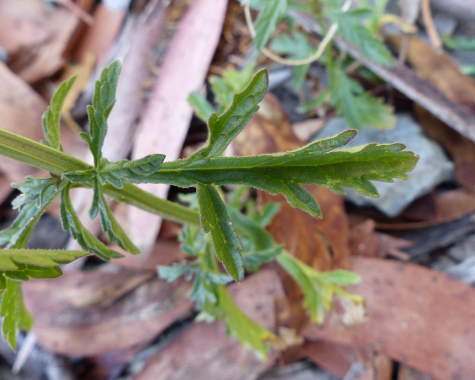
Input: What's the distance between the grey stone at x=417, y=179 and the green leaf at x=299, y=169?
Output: 3.4 inches
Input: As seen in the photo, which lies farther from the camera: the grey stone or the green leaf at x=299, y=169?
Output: The grey stone
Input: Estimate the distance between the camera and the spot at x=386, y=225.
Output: 7.6 inches
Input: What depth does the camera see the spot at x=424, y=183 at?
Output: 7.4 inches
